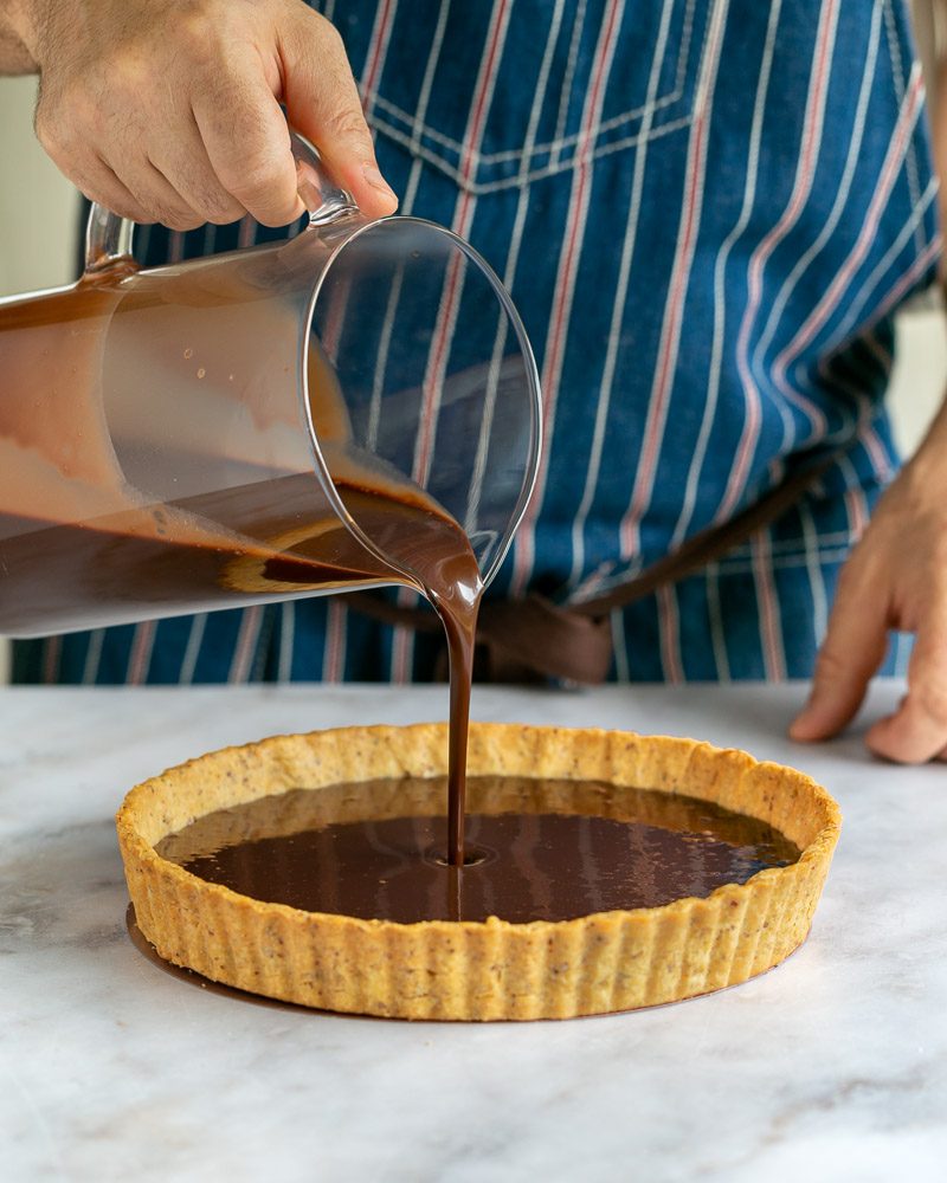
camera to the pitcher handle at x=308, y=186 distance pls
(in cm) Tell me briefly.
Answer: The pitcher handle at x=308, y=186 lies at roughly 82.9 centimetres from the camera.
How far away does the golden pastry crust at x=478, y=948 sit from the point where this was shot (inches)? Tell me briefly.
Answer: The distance between the lens and the golden pastry crust at x=478, y=948 is 30.0 inches.
